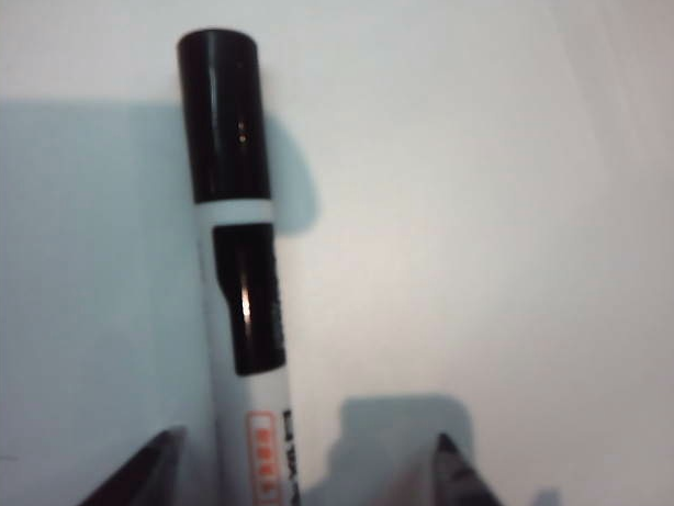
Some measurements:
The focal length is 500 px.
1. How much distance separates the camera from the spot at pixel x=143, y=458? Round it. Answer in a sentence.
The depth is 9 cm.
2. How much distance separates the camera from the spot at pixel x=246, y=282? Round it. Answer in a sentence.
The depth is 9 cm.
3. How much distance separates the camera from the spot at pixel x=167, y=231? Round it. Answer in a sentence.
The depth is 10 cm.
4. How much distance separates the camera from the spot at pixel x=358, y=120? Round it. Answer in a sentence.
The depth is 11 cm.
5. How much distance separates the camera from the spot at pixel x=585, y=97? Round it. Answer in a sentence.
The depth is 11 cm.
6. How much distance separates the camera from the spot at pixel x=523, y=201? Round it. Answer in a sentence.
The depth is 11 cm.
